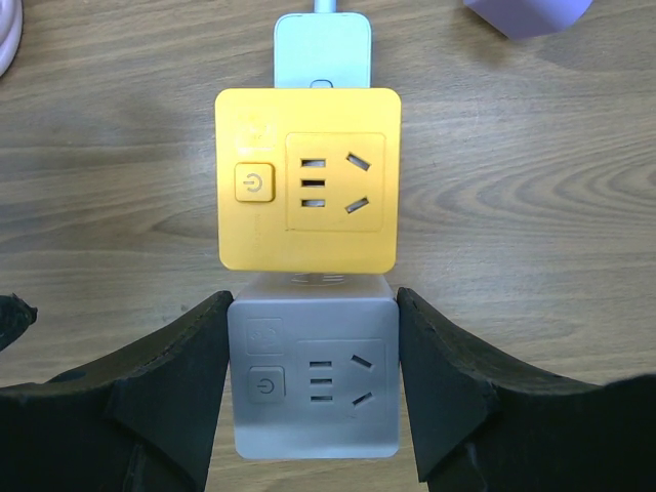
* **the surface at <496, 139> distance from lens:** 8.0 inches
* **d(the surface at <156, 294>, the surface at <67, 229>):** 2.5 inches
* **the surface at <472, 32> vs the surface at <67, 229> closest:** the surface at <472, 32>
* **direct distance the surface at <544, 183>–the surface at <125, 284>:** 9.2 inches
